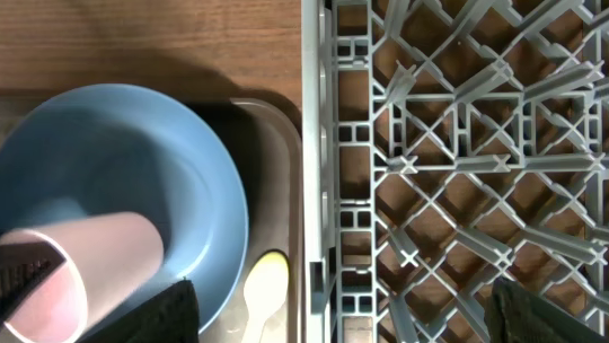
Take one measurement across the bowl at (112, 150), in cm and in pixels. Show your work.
Real size ≈ 19.3 cm
Edges: (28, 116), (228, 297)
Size in the image = √((228 - 28)² + (297 - 116)²) = 270 px
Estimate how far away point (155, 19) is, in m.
0.31
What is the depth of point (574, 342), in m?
0.06
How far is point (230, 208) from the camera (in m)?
0.28
